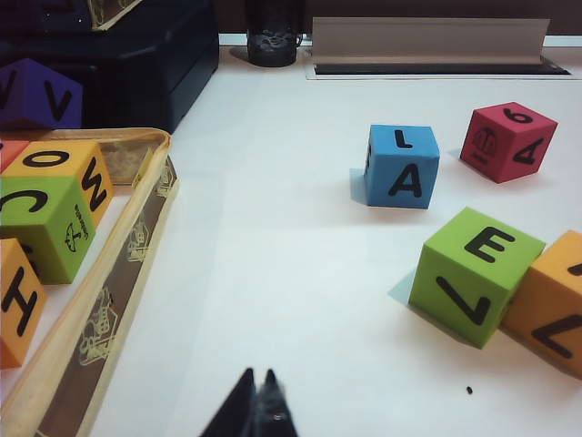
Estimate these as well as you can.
The shallow box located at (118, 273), left or right of the fingertips, and how much? Round it.

Left: 4 inches.

Identify whether the red block is left or right of the gripper in the image.

Right.

Looking at this photo, what's the depth of the shallow box? Round it.

About 10 inches.

In gripper-forward terms, how far away is the red block from the tips? Round it.

About 11 inches.

